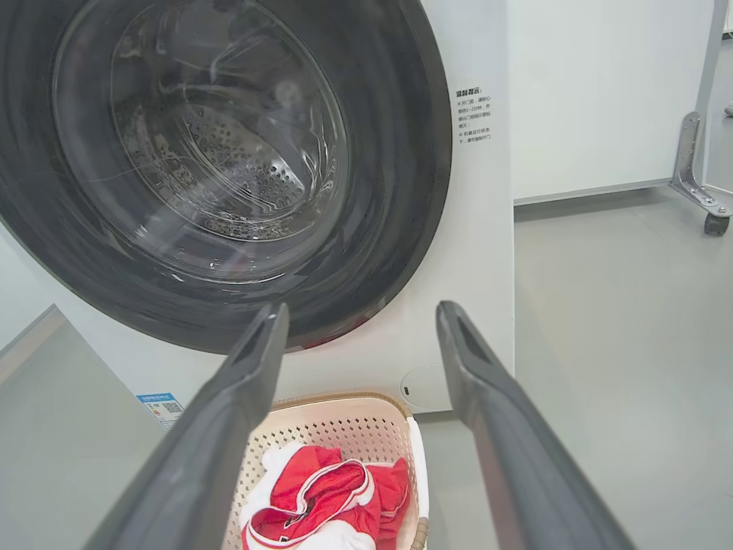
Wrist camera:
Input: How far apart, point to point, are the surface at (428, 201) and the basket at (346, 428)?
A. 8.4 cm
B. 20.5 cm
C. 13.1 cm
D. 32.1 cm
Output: D
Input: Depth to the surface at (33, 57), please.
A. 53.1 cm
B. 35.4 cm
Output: B
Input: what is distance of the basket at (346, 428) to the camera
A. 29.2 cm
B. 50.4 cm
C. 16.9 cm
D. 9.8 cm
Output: B
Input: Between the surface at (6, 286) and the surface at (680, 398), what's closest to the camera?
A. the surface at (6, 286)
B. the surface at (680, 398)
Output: B
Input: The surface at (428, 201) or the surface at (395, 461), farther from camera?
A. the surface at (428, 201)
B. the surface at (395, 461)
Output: B
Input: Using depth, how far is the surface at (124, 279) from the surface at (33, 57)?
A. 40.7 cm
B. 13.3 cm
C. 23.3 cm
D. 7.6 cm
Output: C
